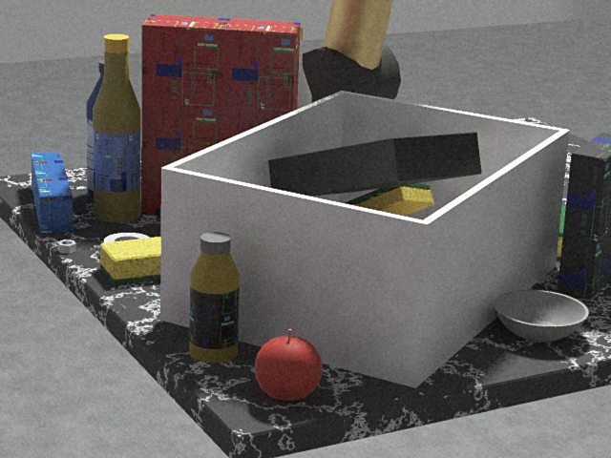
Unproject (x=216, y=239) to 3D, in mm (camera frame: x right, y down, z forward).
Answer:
(-88, 11, 1450)

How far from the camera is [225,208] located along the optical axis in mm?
1491

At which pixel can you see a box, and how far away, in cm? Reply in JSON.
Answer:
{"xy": [587, 221], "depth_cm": 164.8}

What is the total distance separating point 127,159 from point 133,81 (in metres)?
4.154

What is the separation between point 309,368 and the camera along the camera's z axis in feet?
4.521

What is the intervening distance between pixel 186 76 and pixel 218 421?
0.594m

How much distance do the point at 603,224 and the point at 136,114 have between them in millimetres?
587

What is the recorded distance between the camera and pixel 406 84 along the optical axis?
6.062 metres

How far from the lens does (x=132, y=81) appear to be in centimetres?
593.1

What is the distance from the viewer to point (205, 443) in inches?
121.15

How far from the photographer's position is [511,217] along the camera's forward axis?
5.225ft

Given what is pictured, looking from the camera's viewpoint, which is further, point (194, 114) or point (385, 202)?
point (194, 114)

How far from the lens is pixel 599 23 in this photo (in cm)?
741.4

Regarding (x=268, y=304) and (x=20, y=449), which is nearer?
(x=268, y=304)

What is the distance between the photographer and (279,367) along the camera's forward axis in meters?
1.372

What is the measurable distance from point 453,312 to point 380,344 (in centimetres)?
9.5

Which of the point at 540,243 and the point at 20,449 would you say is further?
the point at 20,449

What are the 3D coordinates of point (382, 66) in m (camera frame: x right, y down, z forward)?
(0.107, -0.226, 2.047)
